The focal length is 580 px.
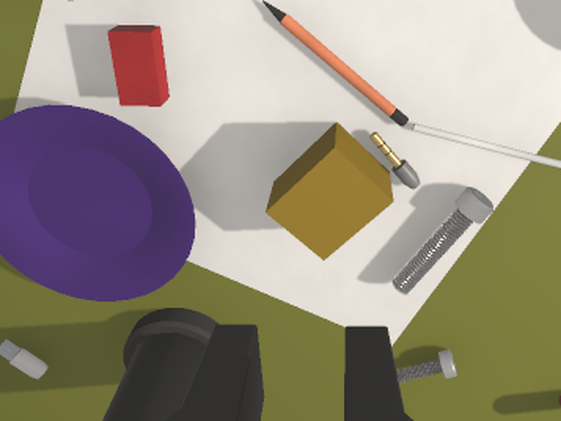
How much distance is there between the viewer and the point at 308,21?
14.38 inches

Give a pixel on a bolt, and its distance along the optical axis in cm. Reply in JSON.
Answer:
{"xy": [445, 236], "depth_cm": 40.8}

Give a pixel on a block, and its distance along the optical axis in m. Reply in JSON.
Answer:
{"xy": [330, 192], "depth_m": 0.370}

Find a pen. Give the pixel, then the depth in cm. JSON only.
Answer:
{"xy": [338, 65], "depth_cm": 36.9}

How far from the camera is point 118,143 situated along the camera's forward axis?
0.409m

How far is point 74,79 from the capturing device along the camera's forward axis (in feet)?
1.321

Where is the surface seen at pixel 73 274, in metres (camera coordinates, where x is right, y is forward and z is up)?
(-0.160, 0.468, -0.049)

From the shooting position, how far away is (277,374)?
0.515 metres

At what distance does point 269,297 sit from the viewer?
1.557 ft

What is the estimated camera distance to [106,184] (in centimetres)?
43.5

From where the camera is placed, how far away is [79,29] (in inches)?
15.18

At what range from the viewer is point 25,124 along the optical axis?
1.335 ft

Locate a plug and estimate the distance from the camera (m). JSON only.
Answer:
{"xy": [398, 165], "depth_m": 0.396}
